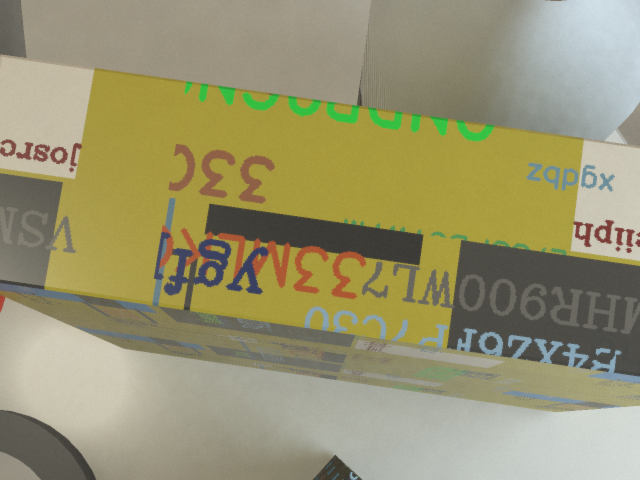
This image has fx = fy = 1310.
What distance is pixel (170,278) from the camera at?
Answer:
~32.6 cm
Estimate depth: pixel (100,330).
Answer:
~47.9 cm
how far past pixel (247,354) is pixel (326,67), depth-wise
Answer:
~13.6 cm
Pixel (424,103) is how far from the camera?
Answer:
~38.2 cm
